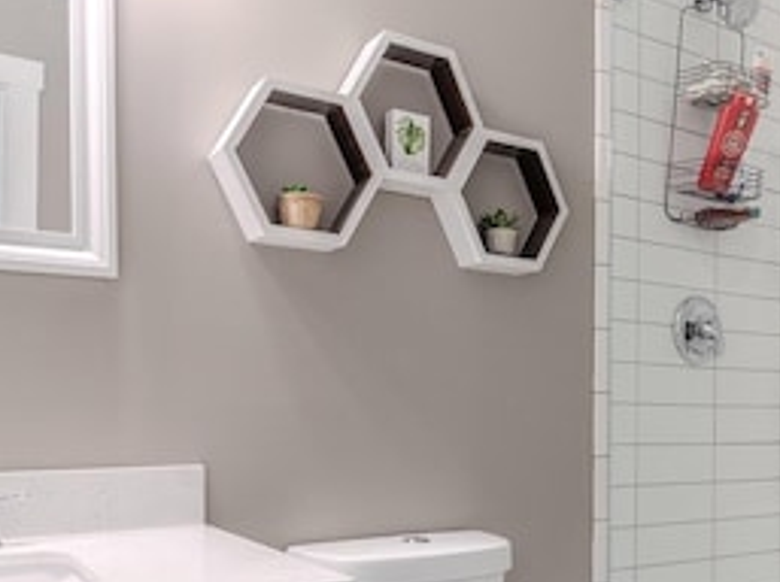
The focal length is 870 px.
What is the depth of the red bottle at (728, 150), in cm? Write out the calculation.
Opposite edges: (746, 90), (709, 196)
True span ~ 26.2 cm
Span in pixels = sqrt((746 - 709)**2 + (196 - 90)**2) = 112 px
Distance from the camera = focal length * true span / span in pixels = 870 * 26.2 / 112 = 203.5 cm
